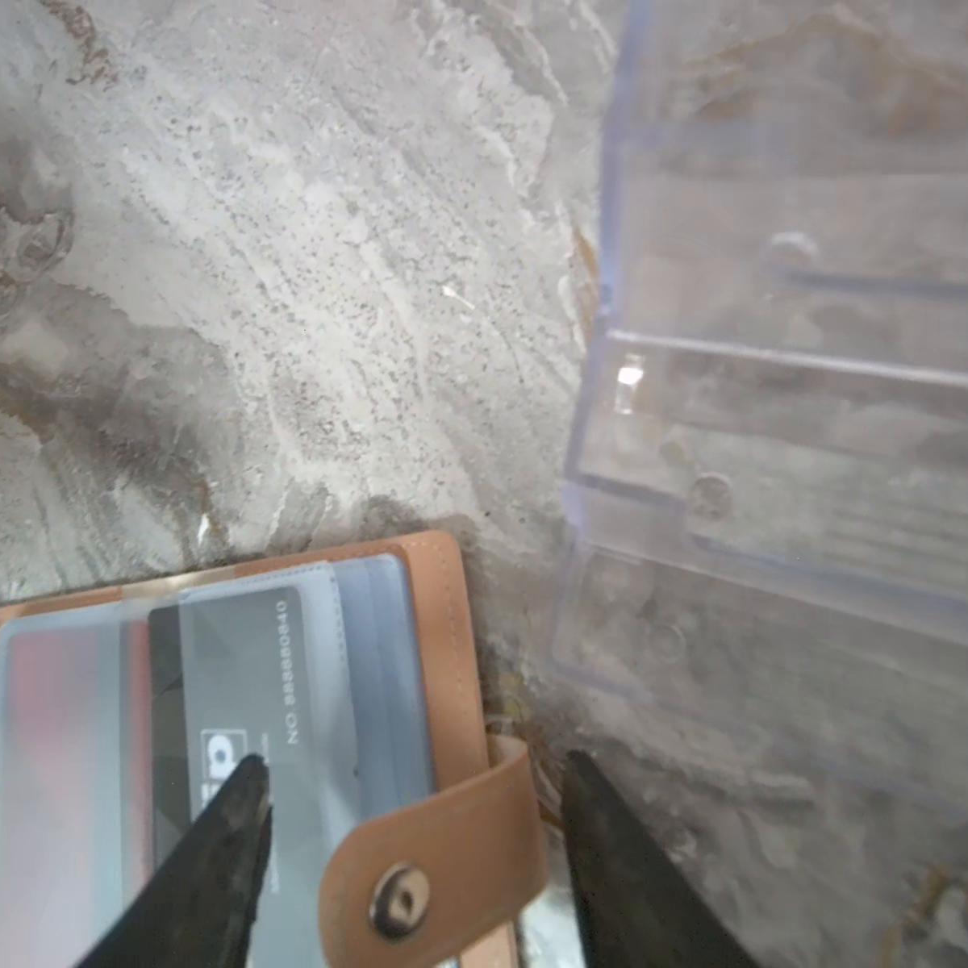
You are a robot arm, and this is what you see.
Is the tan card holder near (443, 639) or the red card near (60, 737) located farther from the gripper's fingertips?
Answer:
The red card.
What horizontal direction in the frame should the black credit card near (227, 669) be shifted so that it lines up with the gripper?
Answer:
Right.
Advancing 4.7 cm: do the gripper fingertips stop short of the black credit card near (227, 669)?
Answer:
Nope.
